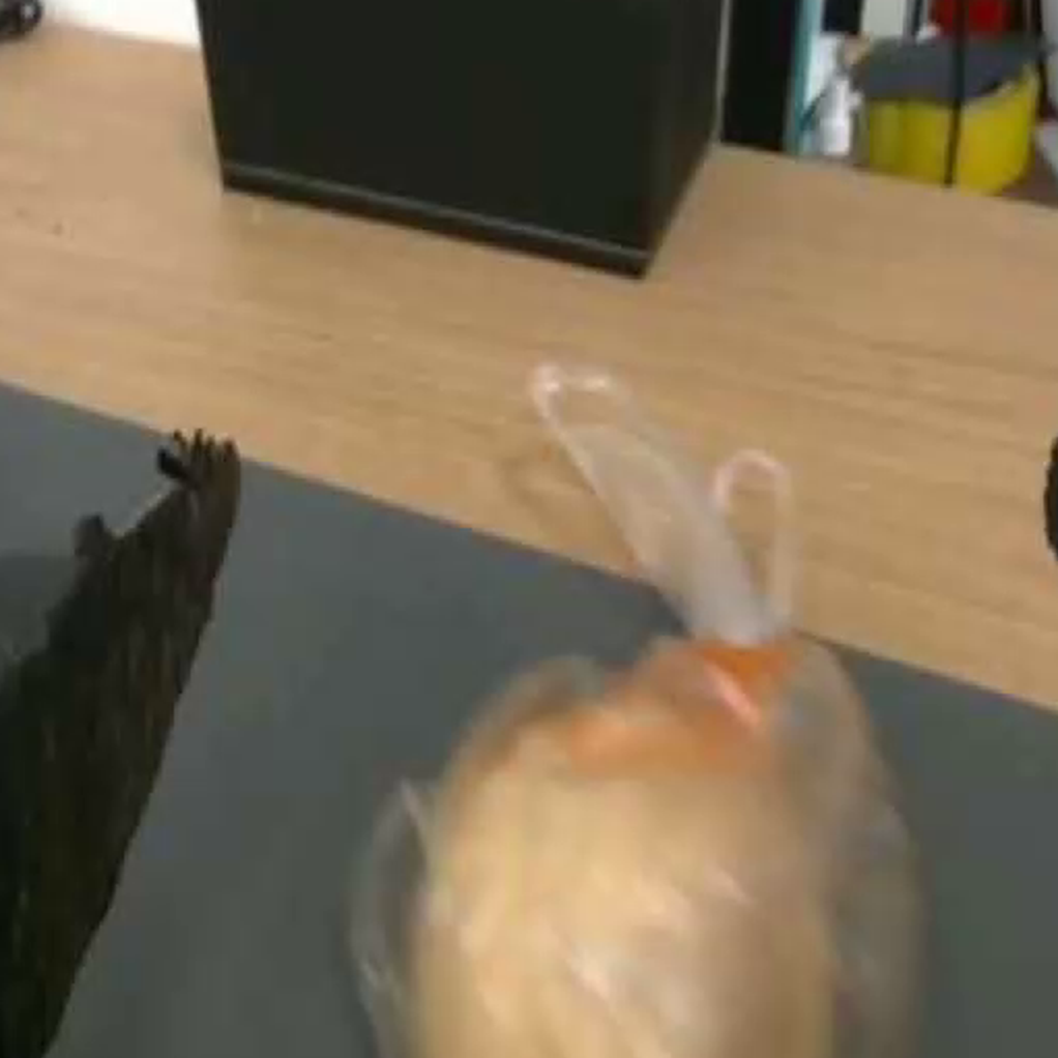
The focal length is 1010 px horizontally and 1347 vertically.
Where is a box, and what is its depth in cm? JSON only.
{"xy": [460, 36], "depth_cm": 37.0}
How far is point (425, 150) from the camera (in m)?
0.392
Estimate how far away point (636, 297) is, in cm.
35.8
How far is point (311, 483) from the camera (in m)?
0.288
